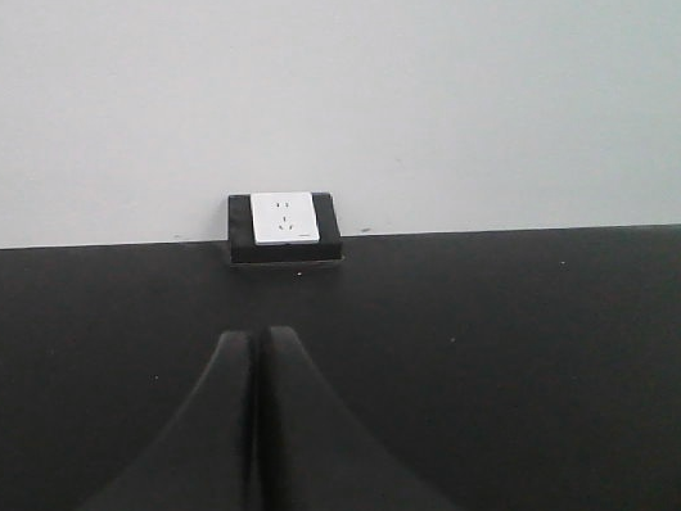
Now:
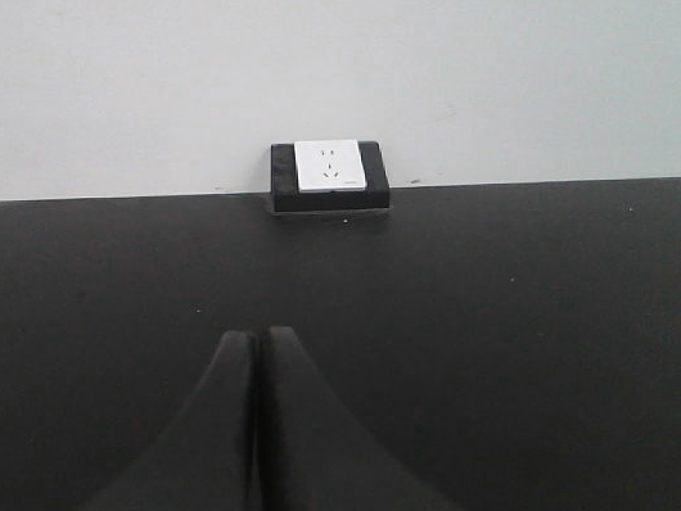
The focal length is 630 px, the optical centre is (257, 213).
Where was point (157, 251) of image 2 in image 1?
[116, 307]
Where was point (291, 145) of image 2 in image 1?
[247, 197]
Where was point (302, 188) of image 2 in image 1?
[258, 240]
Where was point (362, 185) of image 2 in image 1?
[316, 238]
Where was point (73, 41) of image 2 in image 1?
[34, 96]
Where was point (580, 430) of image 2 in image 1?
[508, 498]
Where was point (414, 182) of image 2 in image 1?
[364, 231]
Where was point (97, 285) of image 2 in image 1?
[56, 347]
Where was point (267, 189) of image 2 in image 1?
[225, 238]
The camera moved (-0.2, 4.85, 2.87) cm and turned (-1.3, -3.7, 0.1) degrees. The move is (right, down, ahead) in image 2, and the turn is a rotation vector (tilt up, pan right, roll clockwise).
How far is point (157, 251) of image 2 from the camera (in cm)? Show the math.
Match in image 1: (116, 307)
Lens distortion: small
Without the rotation = (116, 307) rotated by (1.3, 3.7, -0.1) degrees = (159, 292)
Shift in y = 292 - 251 = 41 px
Pixels from centre = 292 - 213 = 79 px
Depth = (focal length * move down - pixels from centre * move ahead) / shift = (630 * 4.85 - 79 * 2.87) / 41 = (3055.5 - 226.73) / 41 = 2828.77 / 41 = 69.0 cm
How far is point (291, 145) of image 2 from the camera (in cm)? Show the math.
Match in image 1: (247, 197)
Lens distortion: small
Without the rotation = (247, 197) rotated by (1.3, 3.7, -0.1) degrees = (288, 183)
Shift in y = 183 - 145 = 38 px
Pixels from centre = 183 - 213 = -30 px
Depth = (focal length * move down - pixels from centre * move ahead) / shift = (630 * 4.85 - (-30) * 2.87) / 38 = (3055.5 - (-86.1)) / 38 = 3141.6 / 38 = 82.7 cm
